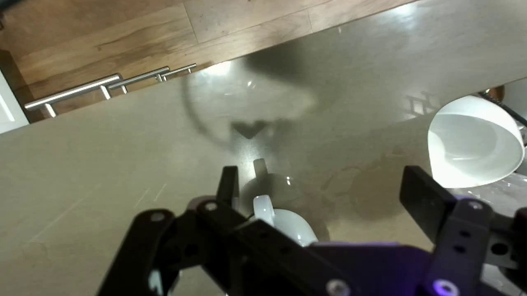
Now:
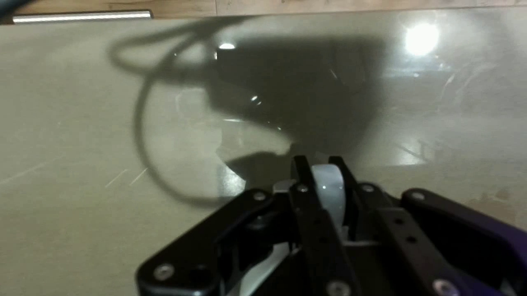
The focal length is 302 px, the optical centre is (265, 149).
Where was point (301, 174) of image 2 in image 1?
on the gripper
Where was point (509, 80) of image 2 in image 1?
[373, 70]
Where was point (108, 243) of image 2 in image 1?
hidden
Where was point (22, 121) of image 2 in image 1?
[51, 183]
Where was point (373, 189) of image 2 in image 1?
on the gripper
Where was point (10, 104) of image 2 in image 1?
[40, 174]
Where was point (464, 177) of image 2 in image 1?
[363, 145]
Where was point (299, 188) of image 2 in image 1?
on the gripper
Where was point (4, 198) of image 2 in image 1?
[54, 235]
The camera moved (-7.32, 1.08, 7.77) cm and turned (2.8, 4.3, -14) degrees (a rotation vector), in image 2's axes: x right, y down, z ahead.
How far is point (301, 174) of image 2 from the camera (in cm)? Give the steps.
Match in image 1: it moves with the camera, so can't triangulate
Depth by eye ≈ 14.4 cm
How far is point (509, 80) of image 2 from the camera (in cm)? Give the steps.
Match in image 1: (373, 70)
Lens distortion: small
With the camera's turn undone = (373, 70) rotated by (-2.8, -4.3, 14) degrees = (361, 112)
Disparity in x = 361 - 509 = -148 px
Pixels from centre = 361 - 265 = 96 px
Depth = (focal length * move right - pixels from centre * move ahead) / disparity = (302 * (-7.32) - 96 * 7.77) / (-148) = (-2210.64 - 745.92) / (-148) = -2956.56 / (-148) = 20.0 cm
